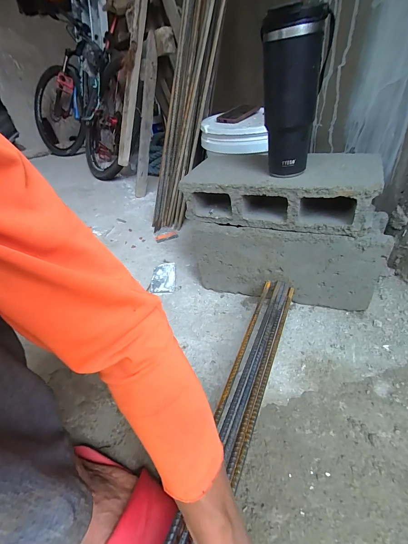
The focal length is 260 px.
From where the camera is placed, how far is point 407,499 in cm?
35.4

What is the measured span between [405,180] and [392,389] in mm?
455

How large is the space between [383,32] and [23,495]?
924 mm

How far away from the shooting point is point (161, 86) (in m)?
1.796

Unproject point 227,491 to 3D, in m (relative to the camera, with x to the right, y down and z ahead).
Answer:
(0.021, 0.196, 0.228)

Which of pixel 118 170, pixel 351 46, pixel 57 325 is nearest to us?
pixel 57 325

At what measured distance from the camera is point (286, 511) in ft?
1.192

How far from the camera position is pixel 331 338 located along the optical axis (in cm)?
55.4

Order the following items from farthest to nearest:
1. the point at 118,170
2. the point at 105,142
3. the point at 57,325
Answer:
the point at 105,142 > the point at 118,170 > the point at 57,325

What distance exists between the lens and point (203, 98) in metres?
0.797

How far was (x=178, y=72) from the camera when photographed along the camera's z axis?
2.486 feet

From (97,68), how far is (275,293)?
211.6cm

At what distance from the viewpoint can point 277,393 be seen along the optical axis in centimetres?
48.4

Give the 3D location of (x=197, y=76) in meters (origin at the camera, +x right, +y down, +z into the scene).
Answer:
(-0.020, -0.593, 0.776)

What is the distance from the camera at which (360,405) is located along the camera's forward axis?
45.0 centimetres

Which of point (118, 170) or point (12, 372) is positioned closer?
point (12, 372)

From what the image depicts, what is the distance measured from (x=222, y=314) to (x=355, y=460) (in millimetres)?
365

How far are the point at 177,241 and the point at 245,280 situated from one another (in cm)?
37.7

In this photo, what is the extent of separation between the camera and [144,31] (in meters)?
1.019

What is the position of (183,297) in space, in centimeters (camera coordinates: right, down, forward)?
(-5.7, 7.0, 71.1)

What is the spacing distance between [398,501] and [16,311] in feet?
1.714

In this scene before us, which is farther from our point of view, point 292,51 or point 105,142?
point 105,142
